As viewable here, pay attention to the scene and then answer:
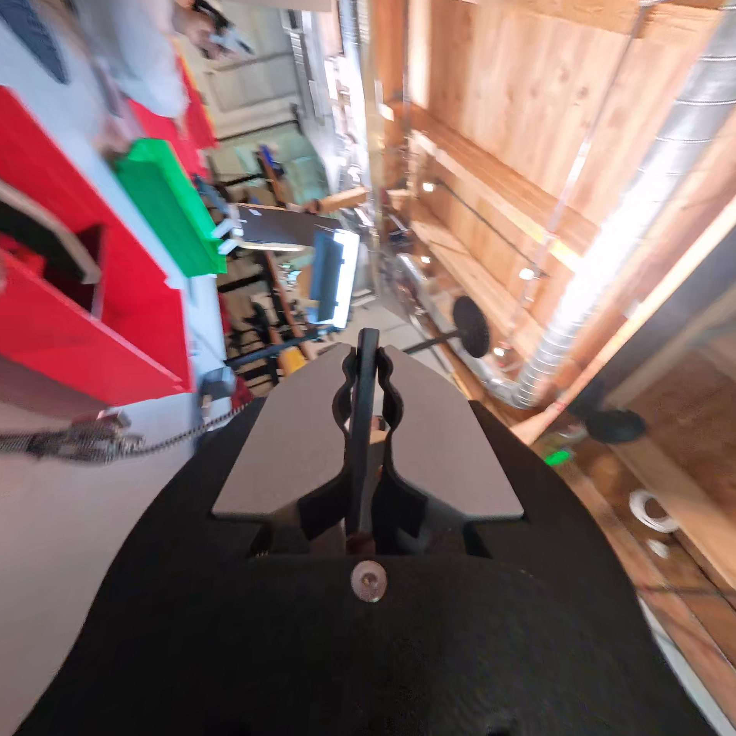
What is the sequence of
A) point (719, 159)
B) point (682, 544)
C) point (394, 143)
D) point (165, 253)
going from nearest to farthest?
1. point (165, 253)
2. point (719, 159)
3. point (682, 544)
4. point (394, 143)

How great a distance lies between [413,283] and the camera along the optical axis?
4.800m

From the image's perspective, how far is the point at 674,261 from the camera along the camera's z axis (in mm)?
2081

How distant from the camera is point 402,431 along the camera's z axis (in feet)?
0.275

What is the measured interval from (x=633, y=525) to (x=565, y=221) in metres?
3.246

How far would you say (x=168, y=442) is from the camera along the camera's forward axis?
0.468m

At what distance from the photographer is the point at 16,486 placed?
0.274m

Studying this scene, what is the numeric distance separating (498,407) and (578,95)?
3.605 meters

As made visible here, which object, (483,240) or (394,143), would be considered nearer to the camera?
(483,240)

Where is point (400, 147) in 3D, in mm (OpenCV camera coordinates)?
(524, -3463, 4880)

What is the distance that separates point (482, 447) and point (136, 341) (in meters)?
0.551

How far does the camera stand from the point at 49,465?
0.310m

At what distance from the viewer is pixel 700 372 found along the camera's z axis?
2.229m

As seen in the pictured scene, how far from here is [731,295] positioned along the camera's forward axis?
5.196 ft

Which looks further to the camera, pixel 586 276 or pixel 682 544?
pixel 682 544

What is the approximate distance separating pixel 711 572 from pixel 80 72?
476.4 cm

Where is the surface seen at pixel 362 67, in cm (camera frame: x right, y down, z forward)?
(-6.3, -361.7, 374.1)

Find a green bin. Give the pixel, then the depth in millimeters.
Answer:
(170, 213), 741 millimeters
